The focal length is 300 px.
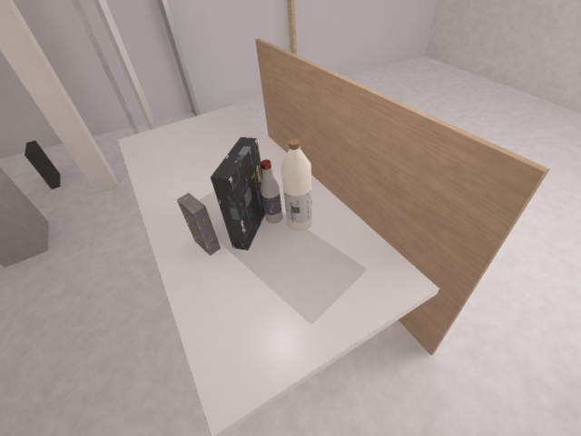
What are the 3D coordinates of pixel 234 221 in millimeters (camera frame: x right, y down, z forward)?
(-163, 9, 883)

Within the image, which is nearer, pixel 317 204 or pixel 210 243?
pixel 210 243

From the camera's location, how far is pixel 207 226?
2.944 ft

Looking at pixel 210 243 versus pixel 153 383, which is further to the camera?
pixel 153 383

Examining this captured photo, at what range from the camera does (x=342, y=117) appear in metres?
1.234

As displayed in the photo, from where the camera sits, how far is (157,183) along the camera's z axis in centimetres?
127.0

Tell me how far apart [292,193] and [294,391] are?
91.1 cm

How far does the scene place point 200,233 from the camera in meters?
0.902

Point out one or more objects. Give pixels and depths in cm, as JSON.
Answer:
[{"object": "box", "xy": [199, 222], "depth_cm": 86.8}, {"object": "bottle", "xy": [297, 188], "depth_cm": 88.5}]

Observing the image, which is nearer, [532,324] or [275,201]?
[275,201]

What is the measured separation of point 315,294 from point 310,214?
269 mm

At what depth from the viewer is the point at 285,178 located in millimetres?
876

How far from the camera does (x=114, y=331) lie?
61.52 inches

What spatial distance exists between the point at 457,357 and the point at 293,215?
3.411ft

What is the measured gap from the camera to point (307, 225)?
100.4cm

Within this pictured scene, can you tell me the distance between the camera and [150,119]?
1.903 m

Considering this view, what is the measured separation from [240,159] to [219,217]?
0.325 m

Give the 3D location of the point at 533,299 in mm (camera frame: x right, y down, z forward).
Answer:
(1219, 408, 1522)
